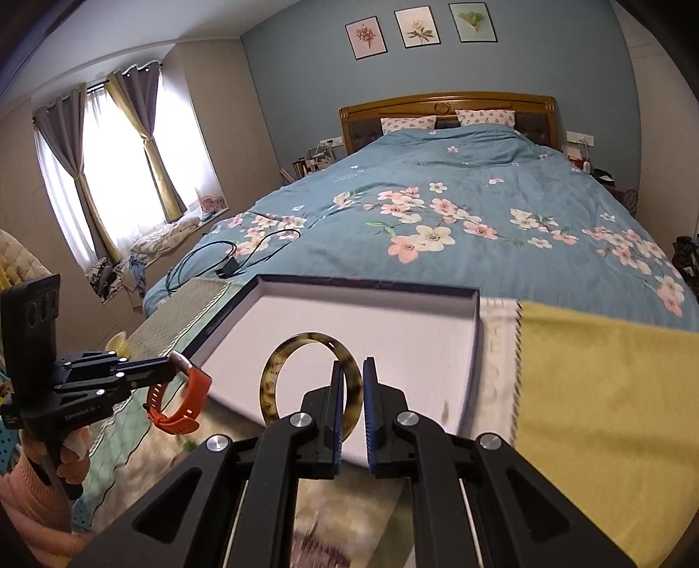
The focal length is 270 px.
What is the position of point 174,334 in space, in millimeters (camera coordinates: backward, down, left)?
(-362, 50, 284)

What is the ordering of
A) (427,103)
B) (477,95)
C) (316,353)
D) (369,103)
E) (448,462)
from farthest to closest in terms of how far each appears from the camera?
(369,103), (427,103), (477,95), (316,353), (448,462)

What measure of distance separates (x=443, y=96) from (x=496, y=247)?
1.82 metres

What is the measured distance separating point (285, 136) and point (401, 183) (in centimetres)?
226.7

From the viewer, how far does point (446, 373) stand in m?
0.22

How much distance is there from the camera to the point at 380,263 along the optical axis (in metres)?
0.50

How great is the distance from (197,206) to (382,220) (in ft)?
8.13

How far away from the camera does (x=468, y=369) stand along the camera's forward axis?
0.696 ft

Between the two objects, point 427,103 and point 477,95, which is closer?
point 477,95

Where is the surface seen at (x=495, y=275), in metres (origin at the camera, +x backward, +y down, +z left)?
(-0.405, -0.045, -0.244)

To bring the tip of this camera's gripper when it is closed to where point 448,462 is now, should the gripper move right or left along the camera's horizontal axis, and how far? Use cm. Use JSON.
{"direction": "right", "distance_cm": 2.3}

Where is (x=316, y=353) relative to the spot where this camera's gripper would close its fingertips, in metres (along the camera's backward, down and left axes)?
(-0.141, 0.016, 0.036)

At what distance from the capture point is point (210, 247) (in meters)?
0.89

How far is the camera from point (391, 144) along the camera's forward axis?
161.1 centimetres

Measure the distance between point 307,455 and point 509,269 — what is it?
464 millimetres

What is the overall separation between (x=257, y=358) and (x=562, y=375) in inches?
12.15

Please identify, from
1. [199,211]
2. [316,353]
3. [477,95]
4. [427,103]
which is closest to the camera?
[316,353]

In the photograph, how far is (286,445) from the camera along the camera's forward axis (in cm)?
6.2

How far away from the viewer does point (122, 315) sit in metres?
1.49

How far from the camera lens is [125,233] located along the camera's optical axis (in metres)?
1.69

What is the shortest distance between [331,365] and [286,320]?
100mm

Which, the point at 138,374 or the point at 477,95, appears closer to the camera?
the point at 138,374

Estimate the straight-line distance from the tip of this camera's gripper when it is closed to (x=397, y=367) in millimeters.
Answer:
115

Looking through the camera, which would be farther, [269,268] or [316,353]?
[269,268]

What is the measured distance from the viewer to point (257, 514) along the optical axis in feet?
0.13

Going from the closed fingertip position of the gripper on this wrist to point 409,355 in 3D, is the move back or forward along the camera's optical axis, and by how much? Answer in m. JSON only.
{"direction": "forward", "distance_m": 0.113}

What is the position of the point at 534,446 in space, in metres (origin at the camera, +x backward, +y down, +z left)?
(-0.142, 0.106, -0.136)
